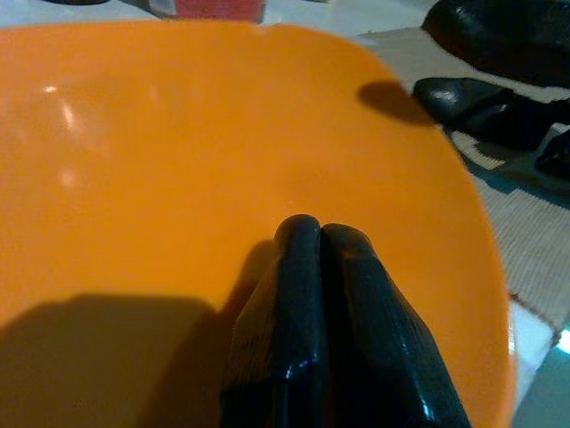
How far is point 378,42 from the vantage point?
1.055 feet

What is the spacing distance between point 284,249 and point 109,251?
6.1 centimetres

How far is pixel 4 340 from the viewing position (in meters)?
0.088

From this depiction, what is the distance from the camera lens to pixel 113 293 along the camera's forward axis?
0.328 ft

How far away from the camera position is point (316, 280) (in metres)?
0.071

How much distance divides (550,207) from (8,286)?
0.209m

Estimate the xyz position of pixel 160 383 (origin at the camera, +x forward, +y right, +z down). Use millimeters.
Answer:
(83, -30, 40)

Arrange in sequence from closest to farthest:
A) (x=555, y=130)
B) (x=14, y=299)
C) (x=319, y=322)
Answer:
(x=319, y=322) < (x=14, y=299) < (x=555, y=130)

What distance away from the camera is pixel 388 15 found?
0.406 meters

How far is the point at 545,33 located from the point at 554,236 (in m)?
0.078

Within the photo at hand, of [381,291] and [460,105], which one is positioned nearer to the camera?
[381,291]

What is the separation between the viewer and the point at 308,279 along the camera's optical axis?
0.069 metres

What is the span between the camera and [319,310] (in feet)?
0.211

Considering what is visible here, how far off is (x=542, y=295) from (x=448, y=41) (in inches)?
3.86

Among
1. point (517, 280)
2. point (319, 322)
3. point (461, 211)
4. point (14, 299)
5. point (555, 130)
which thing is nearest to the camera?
point (319, 322)

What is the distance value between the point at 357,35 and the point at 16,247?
1.045 ft

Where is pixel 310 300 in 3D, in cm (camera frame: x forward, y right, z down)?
(6.5, 0.4, 1.6)

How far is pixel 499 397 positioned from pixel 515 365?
11 mm

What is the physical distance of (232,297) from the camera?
0.102 metres

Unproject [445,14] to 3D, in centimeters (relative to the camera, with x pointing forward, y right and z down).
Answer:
(13.4, 5.9, -7.4)

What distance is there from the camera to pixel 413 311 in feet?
0.223

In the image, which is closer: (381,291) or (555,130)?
(381,291)

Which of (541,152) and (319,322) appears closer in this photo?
(319,322)
